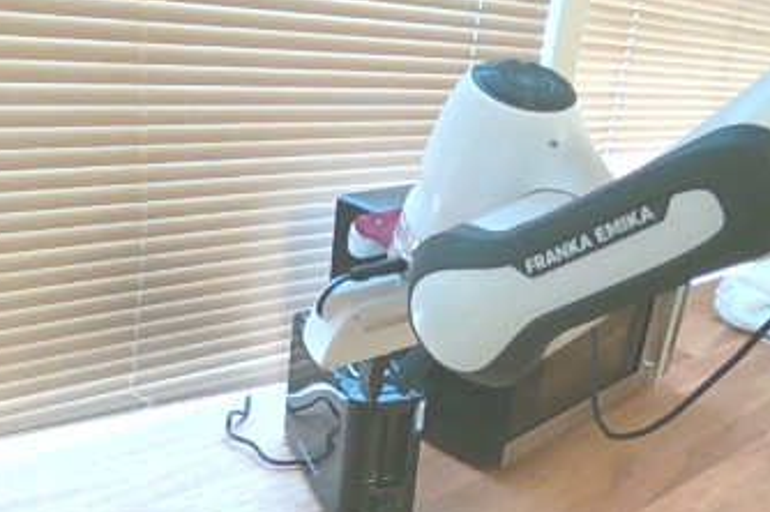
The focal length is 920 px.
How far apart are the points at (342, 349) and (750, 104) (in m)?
0.368
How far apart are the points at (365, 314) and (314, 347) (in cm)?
5.2
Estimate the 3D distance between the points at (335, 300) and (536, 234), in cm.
22.2
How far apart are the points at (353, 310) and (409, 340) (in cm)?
8.6
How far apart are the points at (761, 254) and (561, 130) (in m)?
0.183
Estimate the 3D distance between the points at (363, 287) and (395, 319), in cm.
4.8
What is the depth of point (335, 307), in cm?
66.6
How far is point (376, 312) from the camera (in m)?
0.677
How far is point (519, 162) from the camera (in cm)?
58.0
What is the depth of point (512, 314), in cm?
50.9
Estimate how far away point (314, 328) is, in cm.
68.8
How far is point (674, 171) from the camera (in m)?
0.430
